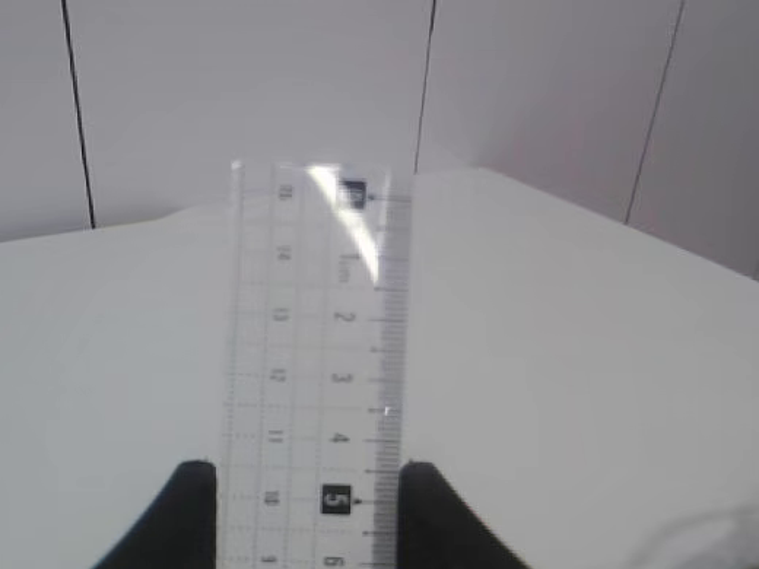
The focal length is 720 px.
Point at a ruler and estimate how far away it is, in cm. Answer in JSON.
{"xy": [318, 312], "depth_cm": 11.6}
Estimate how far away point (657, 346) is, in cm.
54.0
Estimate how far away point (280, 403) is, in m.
0.12
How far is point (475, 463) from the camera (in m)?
0.42
